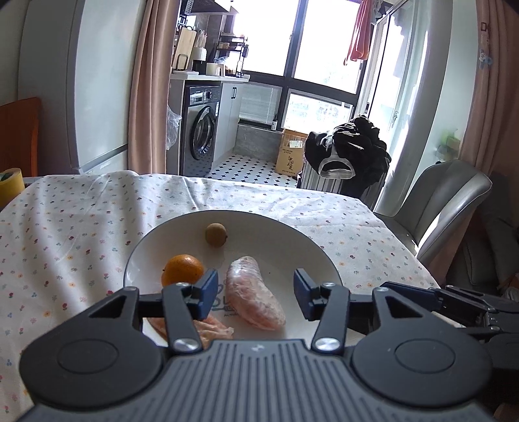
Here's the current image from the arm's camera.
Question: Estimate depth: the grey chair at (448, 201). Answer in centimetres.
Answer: Roughly 81.4 centimetres.

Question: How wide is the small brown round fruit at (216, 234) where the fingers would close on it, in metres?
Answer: Just about 0.026 metres.

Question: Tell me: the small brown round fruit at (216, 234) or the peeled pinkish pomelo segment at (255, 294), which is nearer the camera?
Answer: The peeled pinkish pomelo segment is in front.

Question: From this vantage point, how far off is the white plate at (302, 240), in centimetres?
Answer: 28.1 centimetres, roughly.

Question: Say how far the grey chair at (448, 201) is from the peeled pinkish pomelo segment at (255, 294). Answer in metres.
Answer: Roughly 1.044 metres in a straight line.

